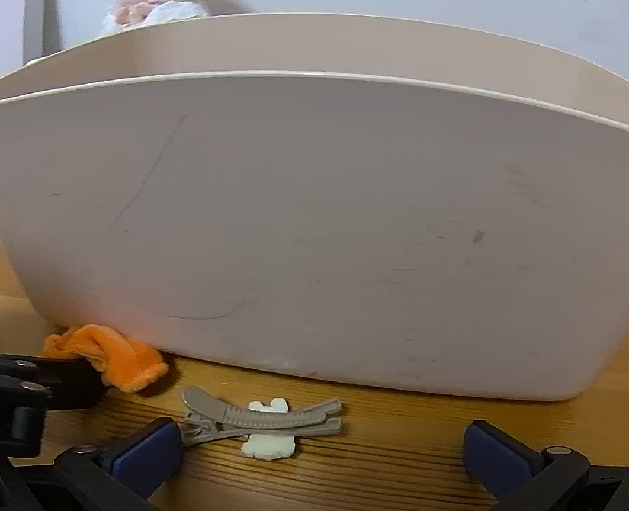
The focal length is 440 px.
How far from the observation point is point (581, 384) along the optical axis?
0.455ft

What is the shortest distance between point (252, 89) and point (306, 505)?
0.398 ft

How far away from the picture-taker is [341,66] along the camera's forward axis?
0.270 metres

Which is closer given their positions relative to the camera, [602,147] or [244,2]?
[602,147]

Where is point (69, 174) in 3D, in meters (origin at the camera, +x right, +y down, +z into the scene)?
(-0.070, -0.025, 0.112)

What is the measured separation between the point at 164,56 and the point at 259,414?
0.247 meters

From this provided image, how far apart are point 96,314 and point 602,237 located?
171 millimetres

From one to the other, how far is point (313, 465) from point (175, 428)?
0.050 meters

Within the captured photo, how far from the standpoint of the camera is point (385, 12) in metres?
0.470

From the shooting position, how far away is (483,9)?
44.5 centimetres

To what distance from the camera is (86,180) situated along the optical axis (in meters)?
0.112

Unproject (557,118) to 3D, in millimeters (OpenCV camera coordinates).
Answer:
(50, -31, 80)

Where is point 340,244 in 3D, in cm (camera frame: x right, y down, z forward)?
(0.6, -0.3, 11.2)

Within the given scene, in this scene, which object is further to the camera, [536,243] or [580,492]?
[536,243]

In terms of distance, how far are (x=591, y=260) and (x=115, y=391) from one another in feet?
0.578

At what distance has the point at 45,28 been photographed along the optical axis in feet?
1.679

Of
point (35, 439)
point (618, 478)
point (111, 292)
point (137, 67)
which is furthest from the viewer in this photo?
point (137, 67)

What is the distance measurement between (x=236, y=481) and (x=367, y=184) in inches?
4.11

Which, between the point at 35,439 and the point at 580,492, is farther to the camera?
the point at 35,439

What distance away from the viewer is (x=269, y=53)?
0.272m

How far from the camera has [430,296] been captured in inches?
4.67

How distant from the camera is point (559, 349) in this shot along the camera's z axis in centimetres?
12.6

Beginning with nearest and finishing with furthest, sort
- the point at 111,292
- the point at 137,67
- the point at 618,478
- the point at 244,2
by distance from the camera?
the point at 618,478 → the point at 111,292 → the point at 137,67 → the point at 244,2
